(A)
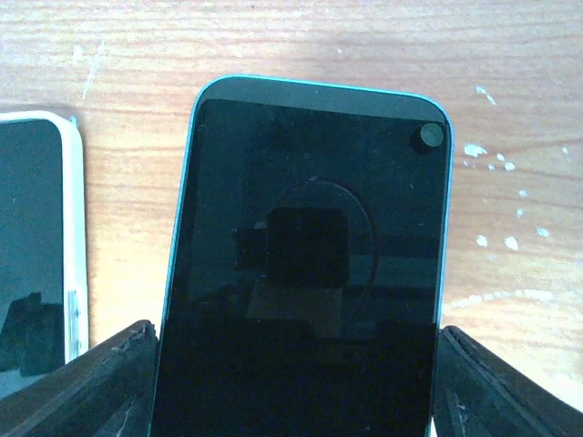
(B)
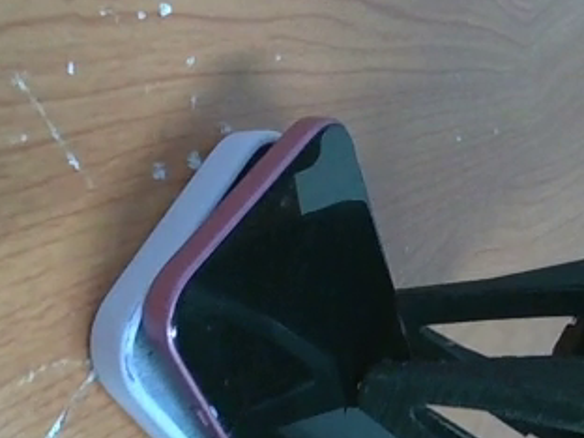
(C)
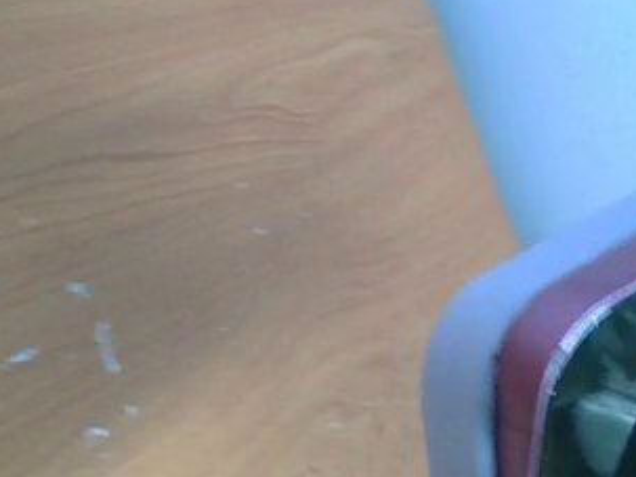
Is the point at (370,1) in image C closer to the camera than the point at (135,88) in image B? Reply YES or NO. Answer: NO.
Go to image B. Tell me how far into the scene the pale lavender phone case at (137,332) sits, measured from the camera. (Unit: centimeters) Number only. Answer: 14.2
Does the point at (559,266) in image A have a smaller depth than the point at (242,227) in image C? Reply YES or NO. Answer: YES.
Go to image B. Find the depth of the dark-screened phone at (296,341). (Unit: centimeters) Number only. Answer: 17.4
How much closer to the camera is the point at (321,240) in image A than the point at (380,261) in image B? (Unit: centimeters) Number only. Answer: 11.1
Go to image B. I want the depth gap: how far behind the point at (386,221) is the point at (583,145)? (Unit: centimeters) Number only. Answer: 20.8
